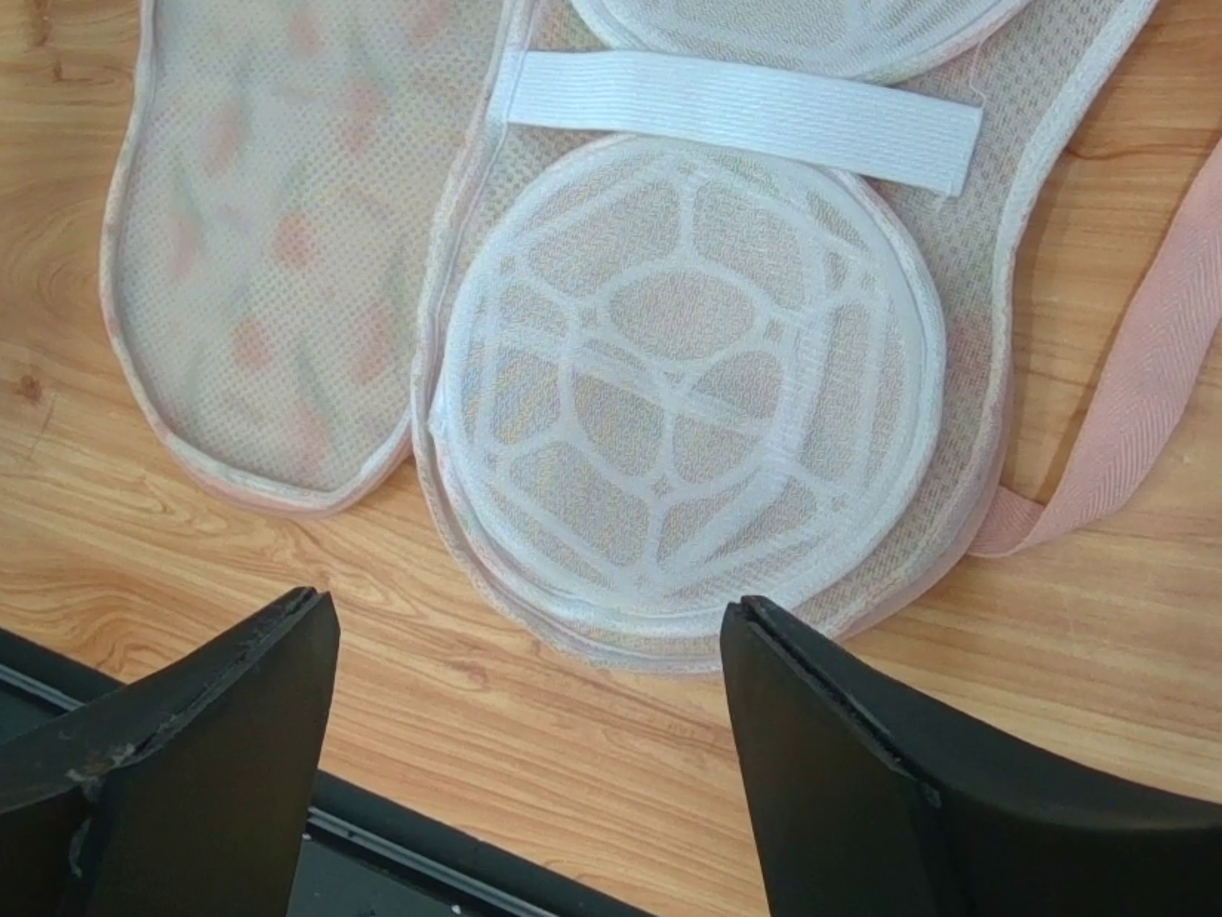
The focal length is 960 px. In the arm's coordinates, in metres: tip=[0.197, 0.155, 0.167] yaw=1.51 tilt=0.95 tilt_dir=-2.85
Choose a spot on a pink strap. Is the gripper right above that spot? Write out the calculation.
Pink strap: pixel (1194, 255)
Where the gripper would land: (746, 549)
Offset right in the picture ≈ 0.112 m
Offset up in the picture ≈ 0.076 m
Picture right, in the arm's axes = (cos(yaw), sin(yaw)) = (cos(1.51), sin(1.51)) = (0.061, 0.998)
Picture up, in the arm's axes = (-sin(yaw), cos(yaw)) = (-0.998, 0.061)
Move = offset right · picture right + offset up · picture up = 0.112 · (0.061, 0.998) + 0.076 · (-0.998, 0.061) = (-0.069, 0.116) m
New position = tip + move = (0.197, 0.155) + (-0.069, 0.116) = (0.128, 0.271) m
Length of the move = √((-0.069)² + 0.116²) = 0.135 m
Lined up (within 0.02 m)? 0.135 ≥ 0.02, so no
